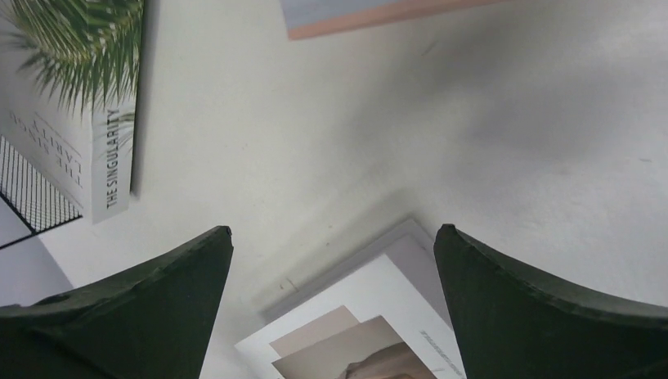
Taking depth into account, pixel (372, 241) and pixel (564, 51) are 15.7 centimetres apart.
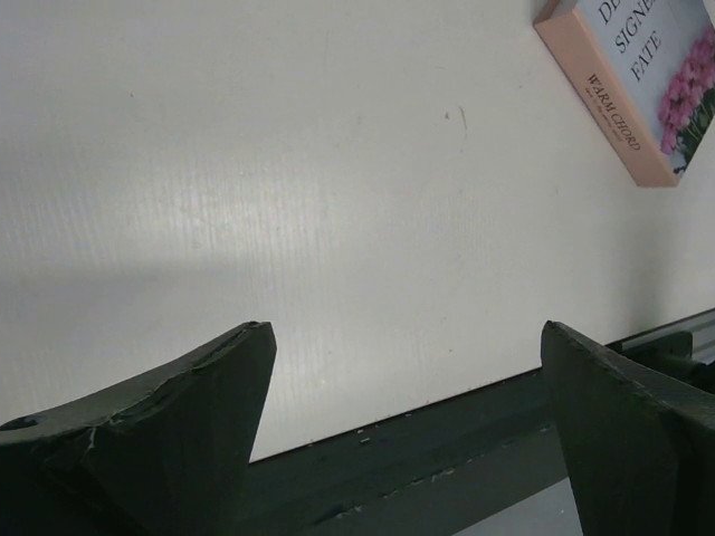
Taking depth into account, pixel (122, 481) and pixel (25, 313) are 23.4 centimetres apart.
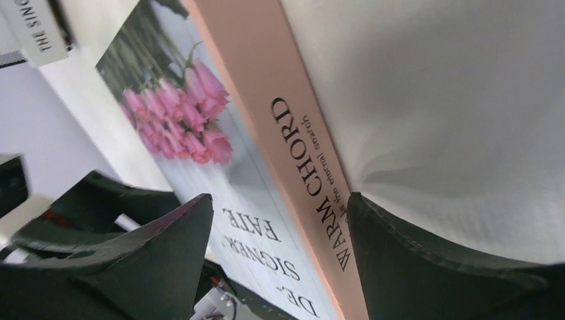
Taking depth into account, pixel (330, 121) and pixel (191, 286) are 9.7 centimetres apart.
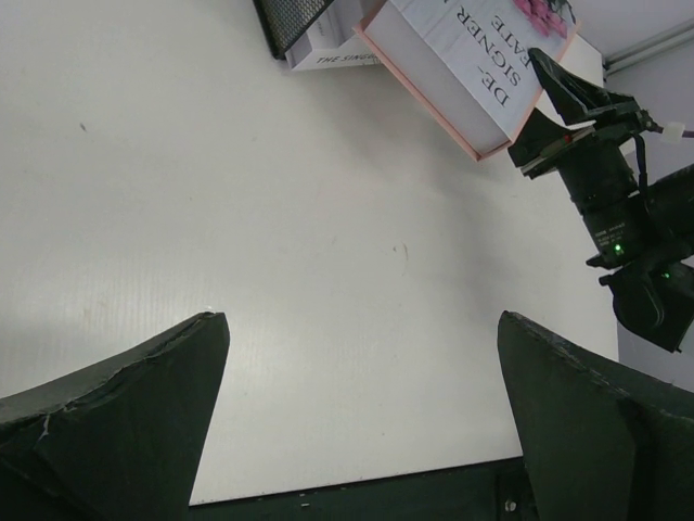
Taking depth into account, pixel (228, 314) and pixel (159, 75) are 20.4 centimetres apart.
